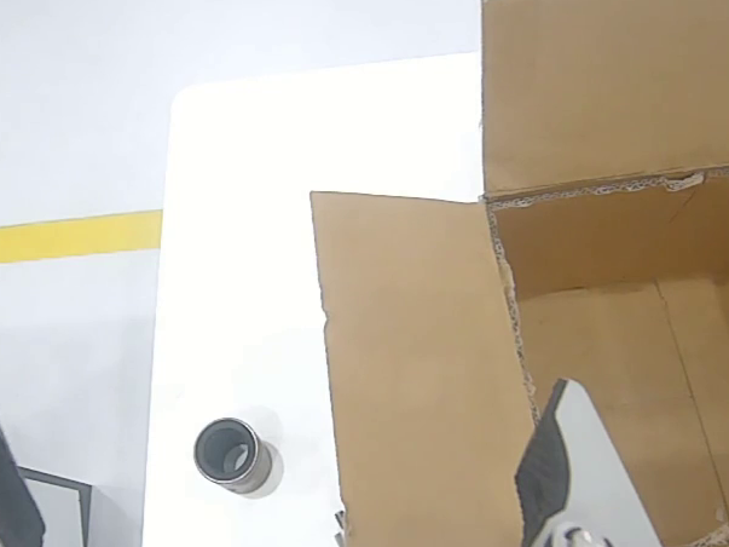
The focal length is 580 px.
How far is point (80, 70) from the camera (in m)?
1.513
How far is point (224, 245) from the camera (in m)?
0.585
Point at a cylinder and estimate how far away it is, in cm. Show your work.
Location: (233, 456)
Endpoints: (212, 481), (257, 433)
Size in the image = sqrt((257 - 212)**2 + (481 - 433)**2) = 66 px
True size ~ 4.9 cm
Distance from the camera = focal length * true size / size in the image = 580 * 4.9 / 66 = 43.1 cm
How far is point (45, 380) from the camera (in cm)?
122.7
